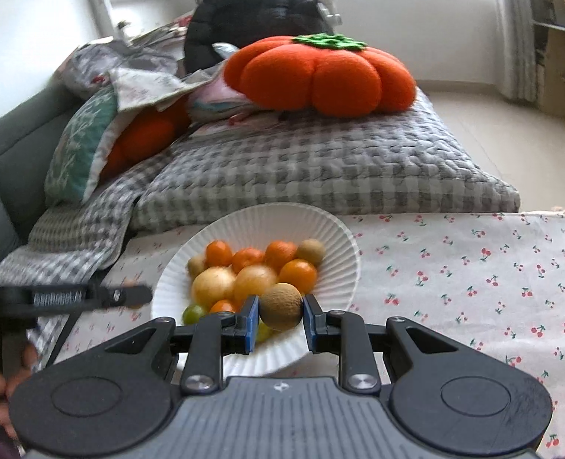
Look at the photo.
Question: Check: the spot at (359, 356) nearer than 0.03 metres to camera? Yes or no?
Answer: No

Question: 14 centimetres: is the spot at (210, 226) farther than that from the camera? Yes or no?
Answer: Yes

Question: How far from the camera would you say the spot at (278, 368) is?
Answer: The depth is 17.7 centimetres.

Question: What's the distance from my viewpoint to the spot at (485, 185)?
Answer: I'd say 27.8 centimetres.

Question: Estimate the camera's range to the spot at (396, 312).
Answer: Depth: 23.1 centimetres.

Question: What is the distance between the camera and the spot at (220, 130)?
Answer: Around 50.4 centimetres.

